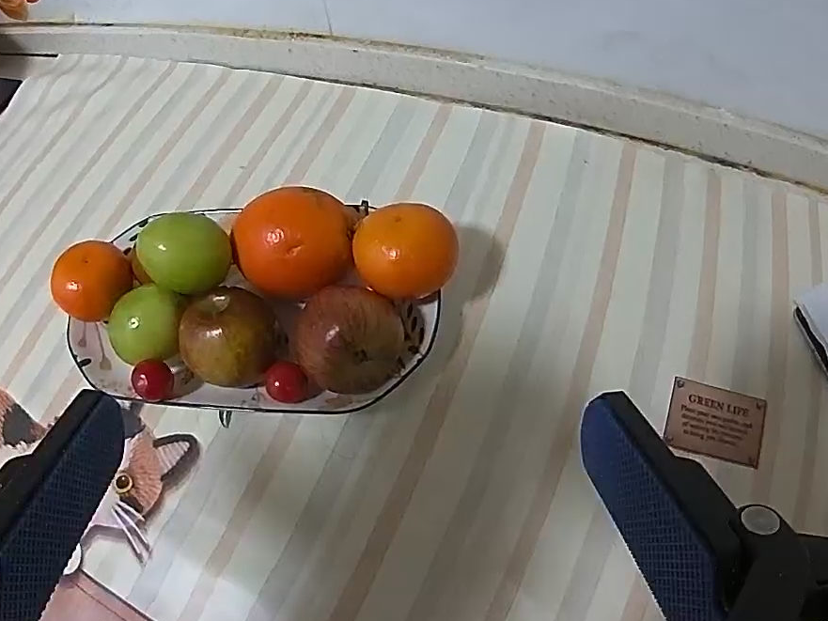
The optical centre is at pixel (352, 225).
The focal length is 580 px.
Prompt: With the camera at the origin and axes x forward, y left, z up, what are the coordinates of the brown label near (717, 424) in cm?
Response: (31.0, -24.0, -12.5)

